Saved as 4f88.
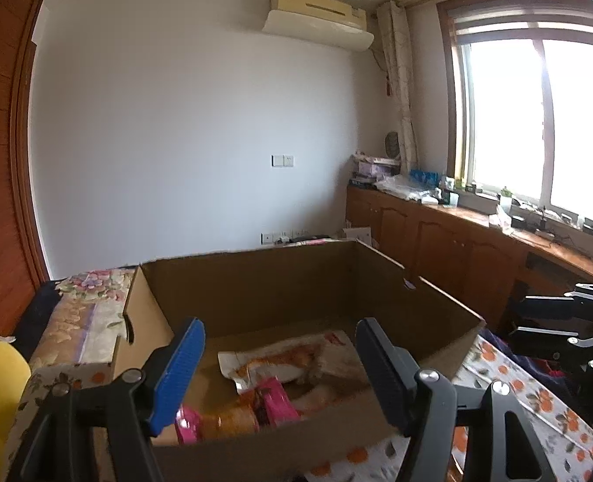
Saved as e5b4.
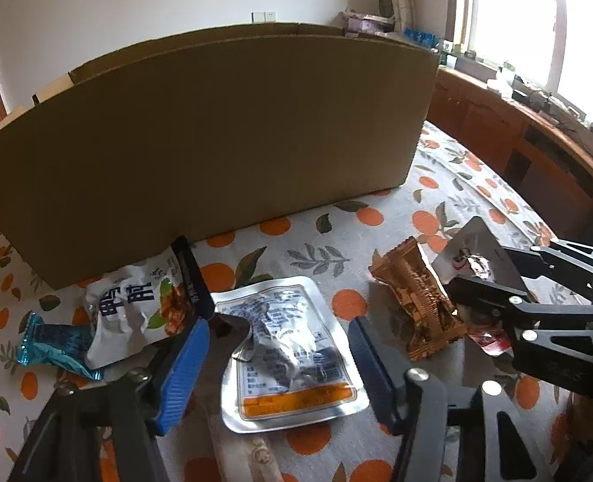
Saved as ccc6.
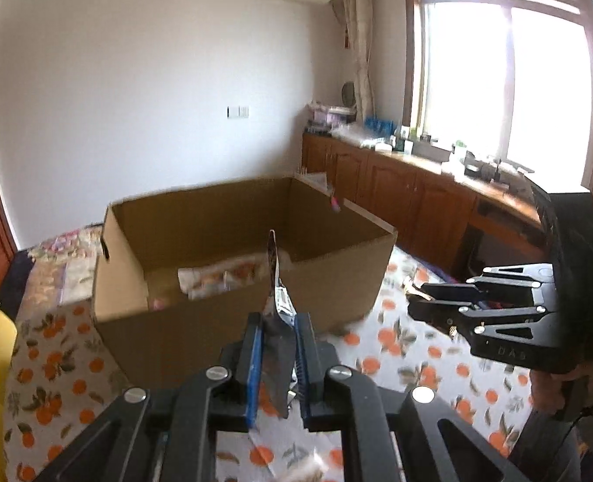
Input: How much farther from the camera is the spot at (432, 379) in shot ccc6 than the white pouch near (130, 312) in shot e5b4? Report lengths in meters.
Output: 0.14 metres
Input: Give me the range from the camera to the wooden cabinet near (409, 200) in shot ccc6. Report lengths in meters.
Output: 1.49 metres
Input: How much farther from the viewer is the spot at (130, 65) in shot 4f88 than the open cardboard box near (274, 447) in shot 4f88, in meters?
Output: 1.16 metres
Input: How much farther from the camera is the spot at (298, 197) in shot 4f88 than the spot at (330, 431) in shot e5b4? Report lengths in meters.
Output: 2.02 metres
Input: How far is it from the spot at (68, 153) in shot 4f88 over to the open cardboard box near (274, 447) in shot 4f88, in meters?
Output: 2.07 metres
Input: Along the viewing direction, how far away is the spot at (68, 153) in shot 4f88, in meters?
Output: 1.28 metres
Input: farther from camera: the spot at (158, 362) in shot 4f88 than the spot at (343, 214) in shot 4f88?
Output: nope
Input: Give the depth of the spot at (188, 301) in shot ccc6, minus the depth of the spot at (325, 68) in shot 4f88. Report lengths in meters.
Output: -1.67 metres
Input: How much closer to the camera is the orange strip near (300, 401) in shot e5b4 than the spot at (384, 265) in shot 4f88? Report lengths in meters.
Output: 0.24 metres
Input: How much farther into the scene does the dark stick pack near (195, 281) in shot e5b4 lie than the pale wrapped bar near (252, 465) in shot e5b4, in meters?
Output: 0.05 metres
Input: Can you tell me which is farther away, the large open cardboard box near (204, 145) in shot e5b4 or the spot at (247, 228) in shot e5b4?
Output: the spot at (247, 228) in shot e5b4
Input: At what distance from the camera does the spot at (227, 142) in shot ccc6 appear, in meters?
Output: 1.92 metres
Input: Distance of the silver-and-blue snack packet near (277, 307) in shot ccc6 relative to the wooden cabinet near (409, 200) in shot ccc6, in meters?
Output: 1.55 metres
